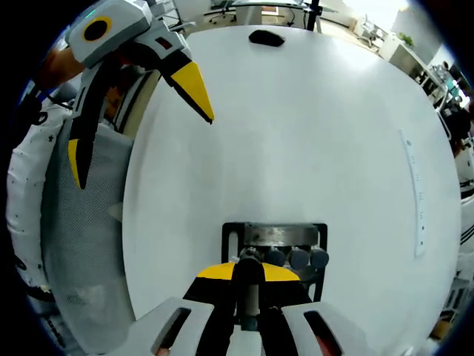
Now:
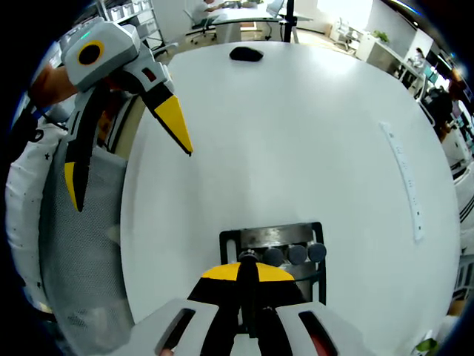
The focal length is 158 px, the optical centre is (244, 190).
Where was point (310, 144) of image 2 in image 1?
[327, 141]
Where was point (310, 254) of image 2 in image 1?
[312, 259]
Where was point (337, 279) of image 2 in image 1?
[333, 282]
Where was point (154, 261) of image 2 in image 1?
[155, 244]
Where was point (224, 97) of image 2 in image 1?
[241, 80]
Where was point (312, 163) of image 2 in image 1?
[326, 161]
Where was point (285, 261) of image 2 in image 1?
[286, 263]
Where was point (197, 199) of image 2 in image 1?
[203, 186]
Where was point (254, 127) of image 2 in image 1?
[270, 115]
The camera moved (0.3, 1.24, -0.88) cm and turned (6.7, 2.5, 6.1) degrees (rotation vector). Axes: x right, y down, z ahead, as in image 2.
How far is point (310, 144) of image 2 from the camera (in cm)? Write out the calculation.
Same point in image 1: (327, 141)
Lens distortion: too large to triangulate
Depth ~ 23.9 cm
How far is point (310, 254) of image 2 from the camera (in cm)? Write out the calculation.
Same point in image 1: (312, 259)
Lens distortion: too large to triangulate
Depth ~ 12.9 cm
